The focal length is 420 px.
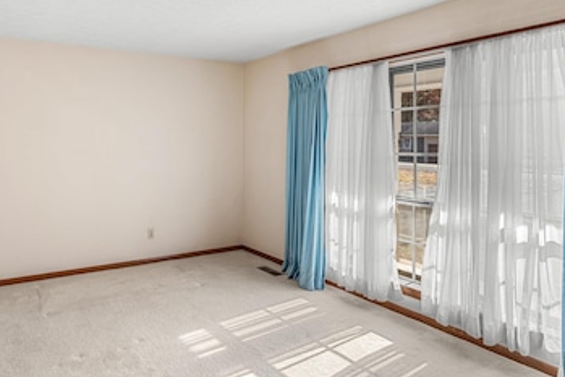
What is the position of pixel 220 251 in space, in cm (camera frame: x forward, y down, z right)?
(546, 79, -84)

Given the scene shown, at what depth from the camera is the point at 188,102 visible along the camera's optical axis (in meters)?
4.96

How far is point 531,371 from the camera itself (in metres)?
3.03

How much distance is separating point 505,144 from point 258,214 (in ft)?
9.95

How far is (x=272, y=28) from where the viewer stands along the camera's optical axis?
3.70m

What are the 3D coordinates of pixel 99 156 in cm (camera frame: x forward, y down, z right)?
(437, -36, -205)

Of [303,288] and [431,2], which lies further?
[303,288]

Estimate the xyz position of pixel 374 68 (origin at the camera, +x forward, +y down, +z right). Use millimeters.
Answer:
(3766, -1074, 782)

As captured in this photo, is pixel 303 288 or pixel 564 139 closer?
pixel 564 139

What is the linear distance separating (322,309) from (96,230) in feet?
8.29

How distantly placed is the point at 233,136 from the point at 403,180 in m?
2.40

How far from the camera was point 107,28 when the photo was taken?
3.45m

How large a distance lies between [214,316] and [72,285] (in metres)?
1.58

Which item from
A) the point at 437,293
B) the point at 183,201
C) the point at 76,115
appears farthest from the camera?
the point at 183,201

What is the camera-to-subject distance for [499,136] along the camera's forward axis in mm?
3033

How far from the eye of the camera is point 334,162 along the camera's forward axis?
4.24m

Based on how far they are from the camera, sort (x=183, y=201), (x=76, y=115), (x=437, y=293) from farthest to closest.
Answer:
(x=183, y=201) → (x=76, y=115) → (x=437, y=293)

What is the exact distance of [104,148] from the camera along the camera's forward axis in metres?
4.39

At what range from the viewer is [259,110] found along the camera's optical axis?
5.20 m

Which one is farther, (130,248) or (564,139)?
(130,248)

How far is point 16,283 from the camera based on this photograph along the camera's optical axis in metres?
3.93

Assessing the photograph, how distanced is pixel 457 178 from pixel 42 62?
393 cm

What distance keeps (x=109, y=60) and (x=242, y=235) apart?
111 inches
